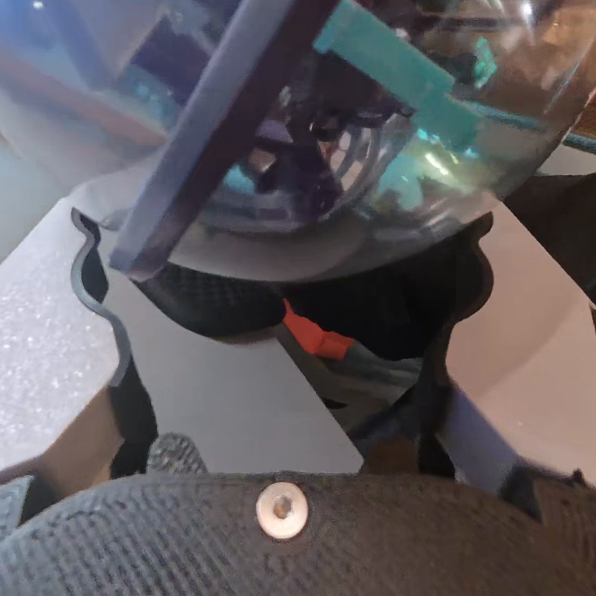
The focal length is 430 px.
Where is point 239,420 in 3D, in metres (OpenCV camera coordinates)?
(-0.039, 0.073, 0.298)

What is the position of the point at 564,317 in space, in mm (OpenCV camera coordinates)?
(51, 2, 85)

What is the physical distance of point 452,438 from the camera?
0.077m

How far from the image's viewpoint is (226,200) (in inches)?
2.87

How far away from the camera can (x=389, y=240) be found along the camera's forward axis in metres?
0.085

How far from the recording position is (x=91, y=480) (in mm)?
73

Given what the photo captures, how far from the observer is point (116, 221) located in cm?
8.3

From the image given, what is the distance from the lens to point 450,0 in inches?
2.43

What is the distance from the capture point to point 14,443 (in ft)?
0.211

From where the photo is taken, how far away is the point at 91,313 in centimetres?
8.2

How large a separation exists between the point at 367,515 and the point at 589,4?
0.089 m

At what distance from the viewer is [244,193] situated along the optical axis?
7.3cm

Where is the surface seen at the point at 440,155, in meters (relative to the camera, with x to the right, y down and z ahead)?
(0.026, -0.027, 0.074)
